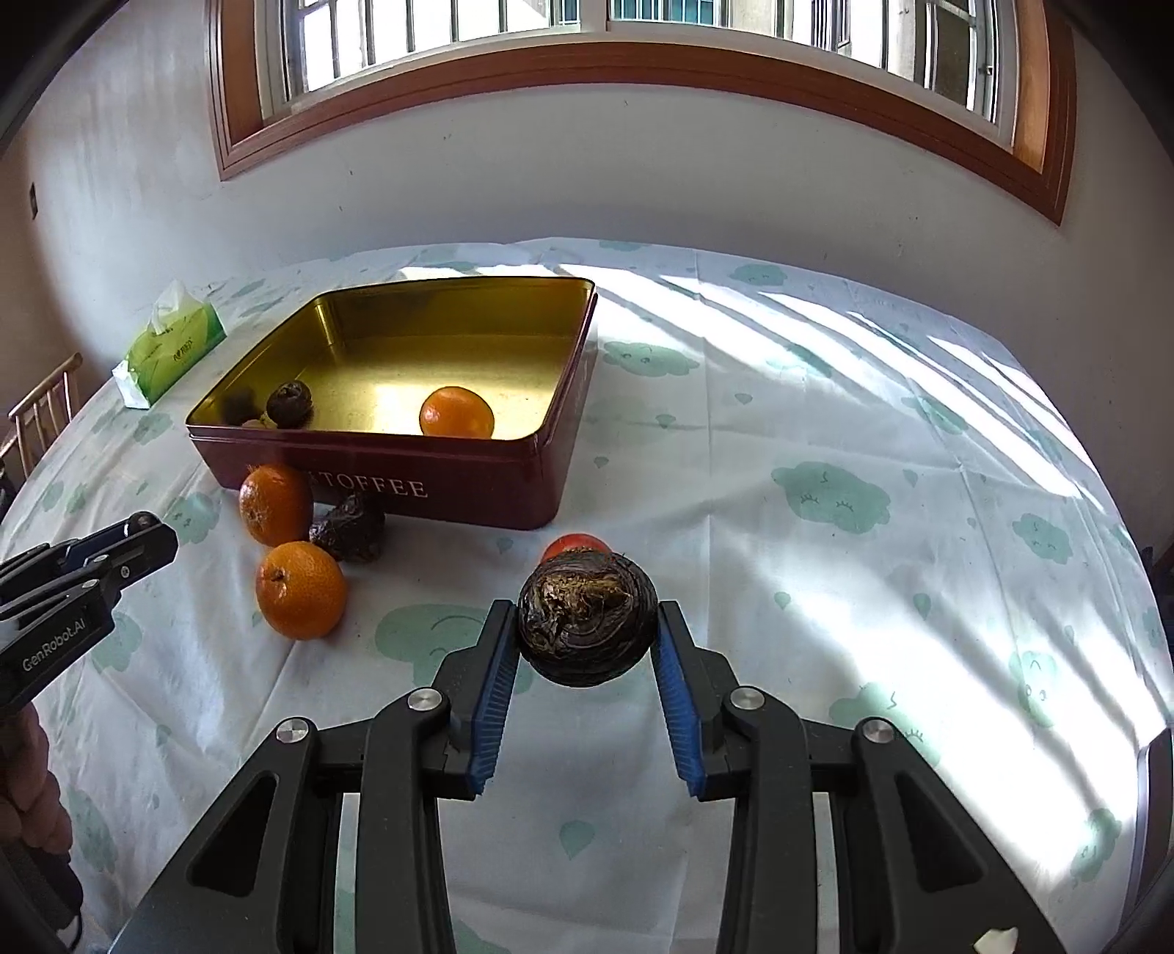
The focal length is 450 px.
Seen from the camera, does the tin at 470,485 have to move closer or farther to get over to the wrinkled dark passion fruit at 585,617? closer
Is the wrinkled dark passion fruit at 585,617 over 0.02 m across? Reply YES or NO. YES.
